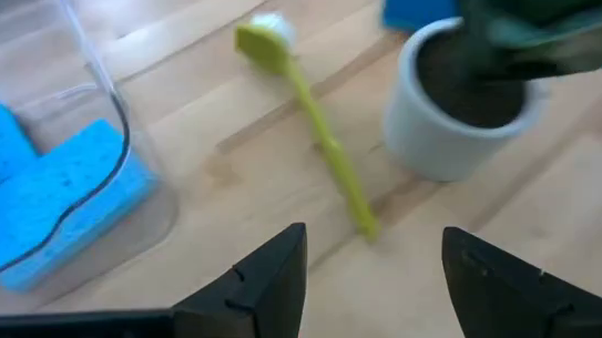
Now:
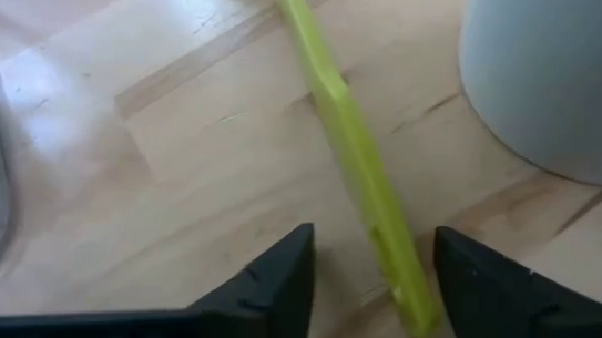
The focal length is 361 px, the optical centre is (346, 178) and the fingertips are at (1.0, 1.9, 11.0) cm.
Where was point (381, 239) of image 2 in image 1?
[356, 206]
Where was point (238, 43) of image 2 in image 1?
[277, 119]
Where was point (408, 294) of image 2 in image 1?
[367, 223]
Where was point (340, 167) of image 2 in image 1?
[333, 177]
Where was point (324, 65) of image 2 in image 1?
[324, 131]
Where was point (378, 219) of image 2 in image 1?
[353, 196]
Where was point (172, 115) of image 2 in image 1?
[249, 153]
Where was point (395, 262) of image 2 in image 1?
[362, 214]
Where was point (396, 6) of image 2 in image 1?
[355, 102]
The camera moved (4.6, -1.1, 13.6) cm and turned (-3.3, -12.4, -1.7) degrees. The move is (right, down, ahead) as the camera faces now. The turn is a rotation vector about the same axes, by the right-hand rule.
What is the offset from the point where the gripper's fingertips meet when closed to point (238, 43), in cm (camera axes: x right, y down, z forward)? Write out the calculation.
Same point in image 1: (277, 119)
Lens distortion: small
Without the rotation = (277, 119) rotated by (3.3, 12.4, 1.7) degrees = (358, 98)
Parallax in x = 358 - 238 = 120 px
Pixels from centre = 358 - 346 = 12 px
Depth = (focal length * move right - pixels from centre * move ahead) / parallax = (361 * 4.6 - 12 * 13.6) / 120 = (1660.6 - 163.2) / 120 = 1497.4 / 120 = 12.5 cm
Right of the camera = (x - centre x) * depth / focal length = (238 - 346) * 12.5 / 361 = -3.7 cm
Down from the camera = (y - centre y) * depth / focal length = (43 - 178) * 12.5 / 361 = -4.7 cm
Offset = (right, down, depth) - fingertips = (-3.7, -4.7, 12.5) - (1.0, 1.9, 11.0) = (-4.7, -6.6, 1.5) cm
Between the fingers? no
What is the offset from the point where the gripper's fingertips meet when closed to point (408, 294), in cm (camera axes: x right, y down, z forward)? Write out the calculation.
Same point in image 1: (367, 223)
Lens distortion: small
Without the rotation = (367, 223) rotated by (3.3, 12.4, 1.7) degrees = (446, 205)
Parallax in y = 205 - 294 = -89 px
Pixels from centre = 205 - 178 = 27 px
Depth = (focal length * move down - pixels from centre * move ahead) / parallax = (361 * (-1.1) - 27 * 13.6) / (-89) = (-397.1 - 367.2) / (-89) = -764.3 / (-89) = 8.6 cm
Right of the camera = (x - centre x) * depth / focal length = (408 - 346) * 8.6 / 361 = 1.5 cm
Down from the camera = (y - centre y) * depth / focal length = (294 - 178) * 8.6 / 361 = 2.8 cm
Offset = (right, down, depth) - fingertips = (1.5, 2.8, 8.6) - (1.0, 1.9, 11.0) = (0.5, 0.9, -2.4) cm
Between the fingers? maybe
